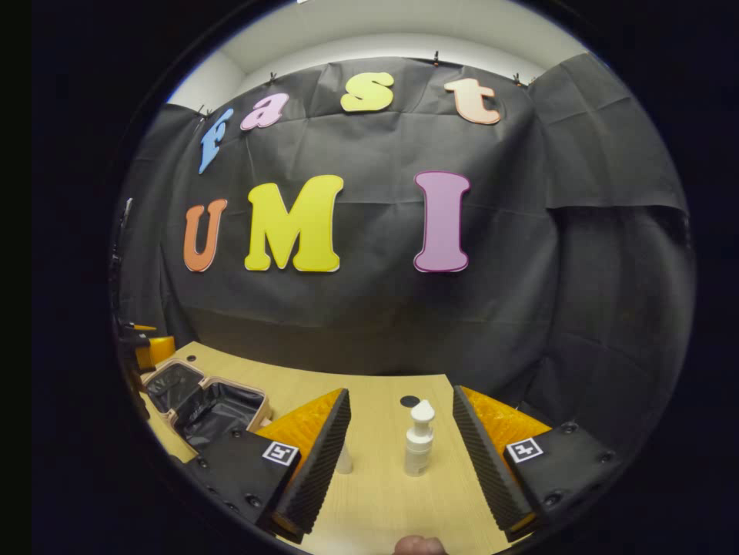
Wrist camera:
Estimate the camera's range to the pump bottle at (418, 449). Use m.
The pump bottle at (418, 449) sits about 0.317 m away.

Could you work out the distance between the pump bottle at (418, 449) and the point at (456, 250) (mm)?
585 mm

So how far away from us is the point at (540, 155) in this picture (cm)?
Roughly 67.0 cm from the viewpoint.

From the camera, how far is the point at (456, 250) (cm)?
Roughly 69.4 cm from the viewpoint.

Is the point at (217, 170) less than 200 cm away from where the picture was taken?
yep

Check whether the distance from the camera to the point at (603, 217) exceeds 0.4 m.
yep

